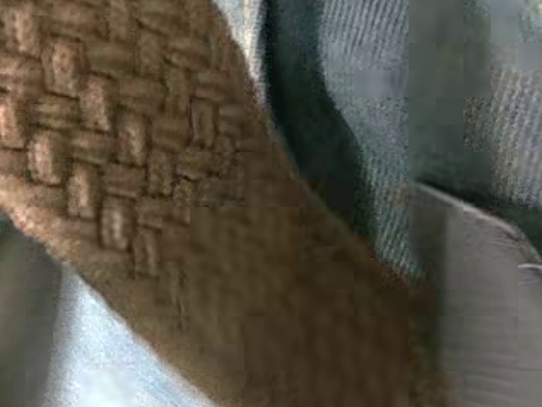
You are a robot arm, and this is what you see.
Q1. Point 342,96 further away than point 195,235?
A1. yep

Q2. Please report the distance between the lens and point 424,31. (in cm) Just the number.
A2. 9.7

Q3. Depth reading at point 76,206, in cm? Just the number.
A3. 6.3

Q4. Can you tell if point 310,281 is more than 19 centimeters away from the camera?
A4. nope

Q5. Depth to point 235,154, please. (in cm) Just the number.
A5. 7.9

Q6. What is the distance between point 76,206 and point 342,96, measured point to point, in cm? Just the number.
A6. 5.9

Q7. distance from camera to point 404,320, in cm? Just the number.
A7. 9.5

